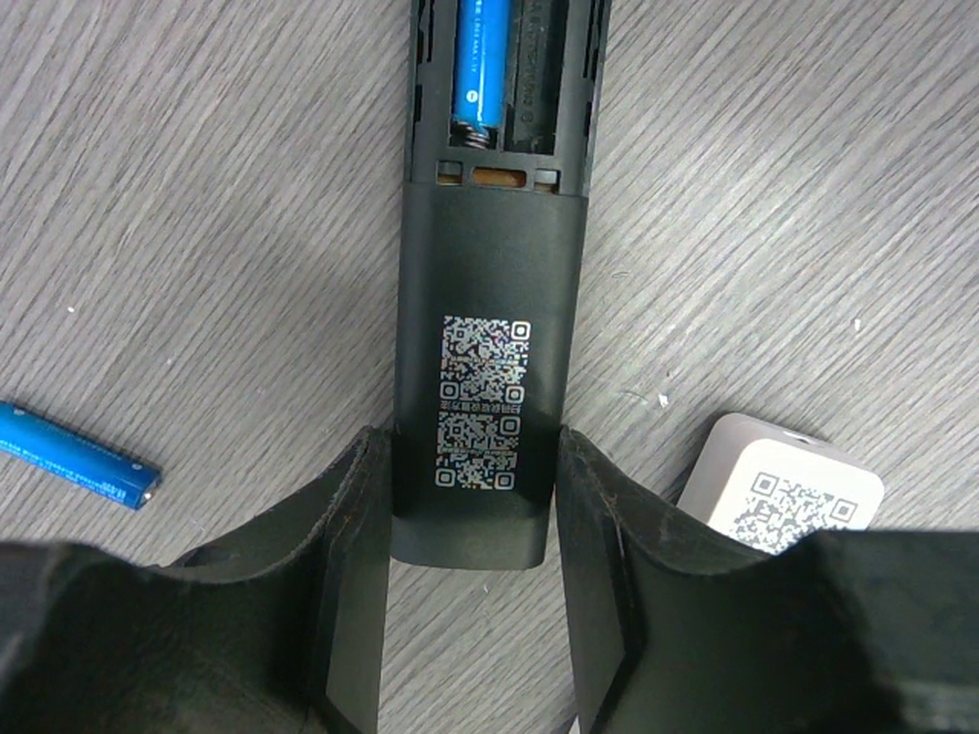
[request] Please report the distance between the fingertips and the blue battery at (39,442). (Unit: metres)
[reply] approx. 0.11 m
